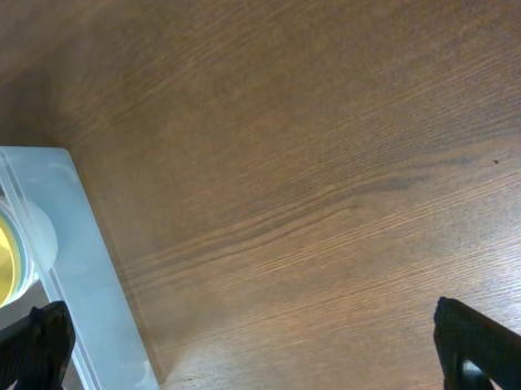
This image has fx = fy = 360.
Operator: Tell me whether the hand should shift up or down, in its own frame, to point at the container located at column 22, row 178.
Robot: Down.
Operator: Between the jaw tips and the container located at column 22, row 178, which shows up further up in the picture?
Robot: The container located at column 22, row 178.
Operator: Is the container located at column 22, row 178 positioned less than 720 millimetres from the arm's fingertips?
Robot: Yes.
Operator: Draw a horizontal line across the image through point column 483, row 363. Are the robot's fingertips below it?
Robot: No.
